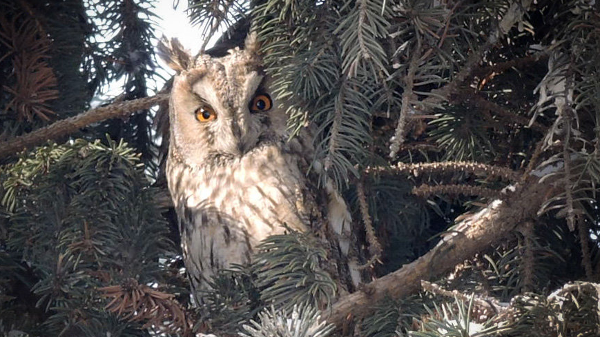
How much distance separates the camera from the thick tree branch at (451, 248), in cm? 71.8 cm.
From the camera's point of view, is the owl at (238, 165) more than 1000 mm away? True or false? False.
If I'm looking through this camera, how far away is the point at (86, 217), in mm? 704 mm.
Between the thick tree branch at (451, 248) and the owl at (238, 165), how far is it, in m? 0.207 m.
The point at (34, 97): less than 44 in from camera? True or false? True.
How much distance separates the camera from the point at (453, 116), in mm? 761 mm.
